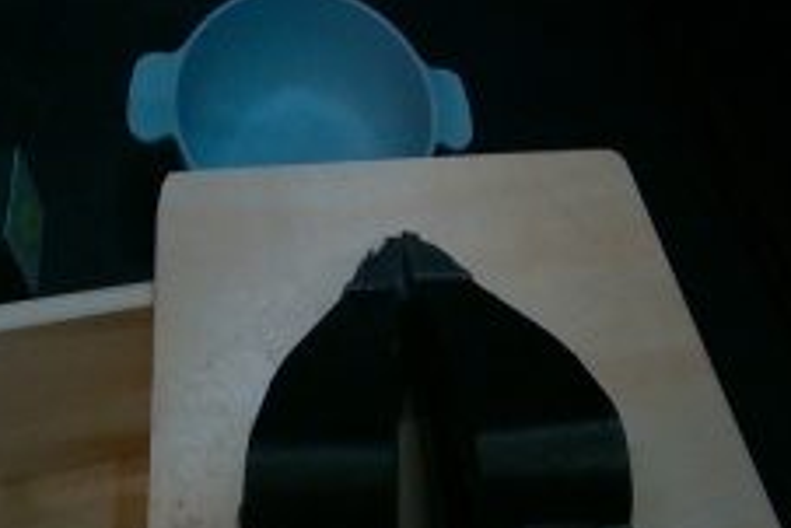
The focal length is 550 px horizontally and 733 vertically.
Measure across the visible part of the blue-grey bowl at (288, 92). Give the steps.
Real size ≈ 13.9 cm
Opposite edges: (132, 83), (426, 66)
Size in the image = √((426 - 132)² + (83 - 66)²) = 294 px
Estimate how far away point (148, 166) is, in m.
0.29
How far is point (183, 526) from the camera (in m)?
0.11
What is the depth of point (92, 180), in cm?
28.4
